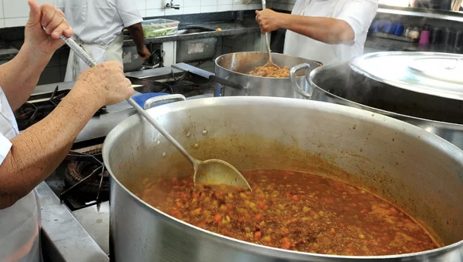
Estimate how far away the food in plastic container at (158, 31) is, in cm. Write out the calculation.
Opposite edges: (143, 30), (178, 27)
True span ≈ 32.7 cm
Span in pixels = √((178 - 143)² + (30 - 27)²) = 35 px
Focal length ≈ 440 px
Depth = focal length × true span / span in pixels = 440 × 32.7 / 35 = 411.1 cm
